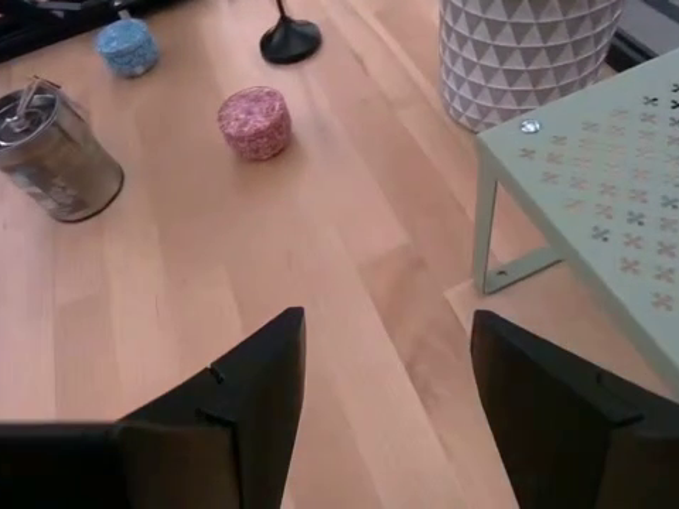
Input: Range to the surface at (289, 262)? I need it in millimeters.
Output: roughly 359 mm
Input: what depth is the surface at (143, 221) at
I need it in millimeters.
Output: roughly 408 mm
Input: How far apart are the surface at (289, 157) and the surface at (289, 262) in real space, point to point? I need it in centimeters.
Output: roughly 11.1 cm
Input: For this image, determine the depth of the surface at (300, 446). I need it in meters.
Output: roughly 0.287 m
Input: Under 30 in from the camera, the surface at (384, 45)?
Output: yes
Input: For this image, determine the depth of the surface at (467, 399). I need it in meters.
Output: roughly 0.284 m
